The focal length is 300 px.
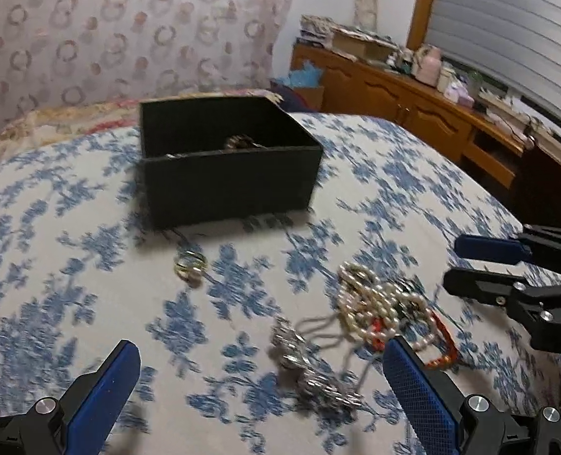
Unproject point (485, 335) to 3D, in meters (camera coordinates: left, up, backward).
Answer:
(-0.153, -0.075, -0.176)

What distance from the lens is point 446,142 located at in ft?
4.08

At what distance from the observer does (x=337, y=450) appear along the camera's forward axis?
0.11m

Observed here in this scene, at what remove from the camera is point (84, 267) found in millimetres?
167

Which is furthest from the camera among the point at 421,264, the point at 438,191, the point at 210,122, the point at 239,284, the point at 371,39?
the point at 371,39

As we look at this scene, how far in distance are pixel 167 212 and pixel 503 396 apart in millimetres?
264

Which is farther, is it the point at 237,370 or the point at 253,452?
the point at 237,370

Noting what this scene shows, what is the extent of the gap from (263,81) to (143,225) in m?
2.22

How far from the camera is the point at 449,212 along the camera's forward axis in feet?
0.97

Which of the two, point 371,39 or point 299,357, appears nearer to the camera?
point 299,357

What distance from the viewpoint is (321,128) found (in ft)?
1.33

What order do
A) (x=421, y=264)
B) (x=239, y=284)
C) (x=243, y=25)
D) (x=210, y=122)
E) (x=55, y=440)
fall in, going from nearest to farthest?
(x=55, y=440) < (x=239, y=284) < (x=421, y=264) < (x=210, y=122) < (x=243, y=25)

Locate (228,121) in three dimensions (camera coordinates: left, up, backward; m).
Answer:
(0.052, 0.108, -0.293)

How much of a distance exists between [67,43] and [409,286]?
2.12m

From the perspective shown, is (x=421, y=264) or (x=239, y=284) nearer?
(x=239, y=284)

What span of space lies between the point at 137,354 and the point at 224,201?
5.09 inches

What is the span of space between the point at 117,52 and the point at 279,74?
121.2 cm

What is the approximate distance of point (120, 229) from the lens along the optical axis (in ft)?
0.65

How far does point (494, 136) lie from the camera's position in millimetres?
1019

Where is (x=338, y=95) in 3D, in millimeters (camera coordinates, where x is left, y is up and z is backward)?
(-374, 849, -1794)

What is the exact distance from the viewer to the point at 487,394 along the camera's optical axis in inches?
5.47

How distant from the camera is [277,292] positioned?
7.06 inches

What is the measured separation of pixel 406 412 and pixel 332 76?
79.78 inches
